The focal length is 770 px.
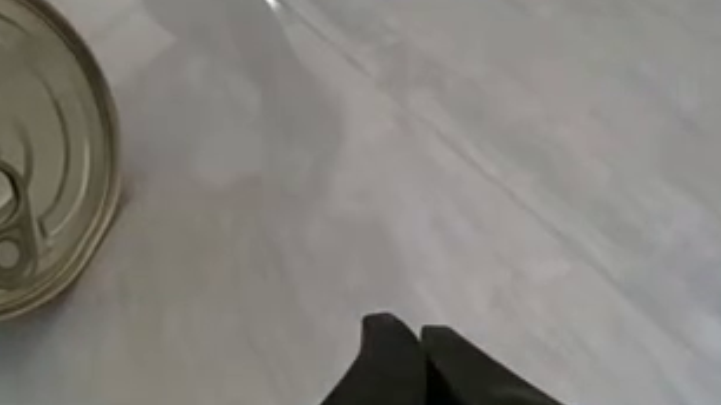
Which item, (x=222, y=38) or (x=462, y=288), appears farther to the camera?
(x=222, y=38)

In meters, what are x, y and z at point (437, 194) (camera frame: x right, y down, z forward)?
(0.017, -0.002, 0.175)

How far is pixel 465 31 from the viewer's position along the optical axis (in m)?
0.208

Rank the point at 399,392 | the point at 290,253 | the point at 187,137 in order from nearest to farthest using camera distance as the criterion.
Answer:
1. the point at 399,392
2. the point at 290,253
3. the point at 187,137

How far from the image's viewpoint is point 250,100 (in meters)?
0.227

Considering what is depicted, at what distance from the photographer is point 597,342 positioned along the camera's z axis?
0.137 meters

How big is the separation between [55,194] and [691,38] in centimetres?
15.9

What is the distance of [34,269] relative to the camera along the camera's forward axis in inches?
7.28

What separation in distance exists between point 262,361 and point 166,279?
1.69 inches

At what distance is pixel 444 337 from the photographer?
9.9 centimetres

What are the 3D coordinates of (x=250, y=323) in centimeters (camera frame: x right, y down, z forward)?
(-2.5, 2.8, 17.2)

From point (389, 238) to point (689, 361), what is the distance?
6.8 cm

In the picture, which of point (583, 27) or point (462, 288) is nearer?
point (462, 288)

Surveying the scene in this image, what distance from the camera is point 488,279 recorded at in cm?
15.4

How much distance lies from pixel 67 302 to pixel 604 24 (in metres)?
0.156

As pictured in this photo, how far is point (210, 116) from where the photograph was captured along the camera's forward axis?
23.0 cm

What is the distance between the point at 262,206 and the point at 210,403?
5.4cm

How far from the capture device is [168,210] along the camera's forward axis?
209 millimetres

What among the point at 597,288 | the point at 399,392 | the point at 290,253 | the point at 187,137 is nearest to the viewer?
the point at 399,392

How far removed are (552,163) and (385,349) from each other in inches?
3.42

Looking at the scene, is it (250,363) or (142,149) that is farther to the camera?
(142,149)

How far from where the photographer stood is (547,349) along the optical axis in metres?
0.139

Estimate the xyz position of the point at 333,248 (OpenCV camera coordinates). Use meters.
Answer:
(-0.006, 0.011, 0.176)
